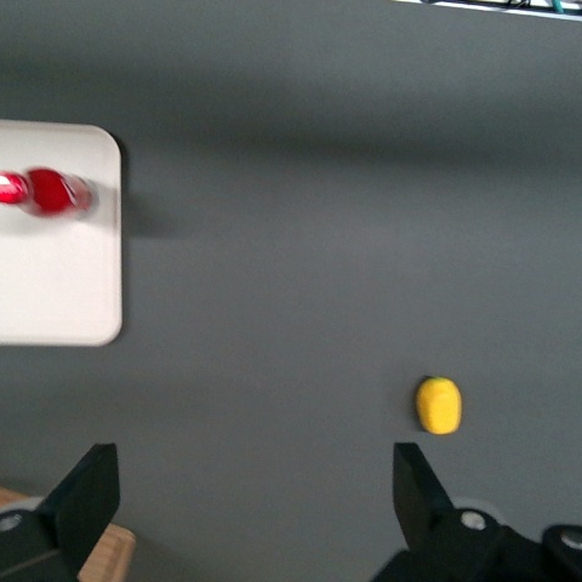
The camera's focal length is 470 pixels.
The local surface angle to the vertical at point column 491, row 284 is 90 degrees.
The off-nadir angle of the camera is 11 degrees.
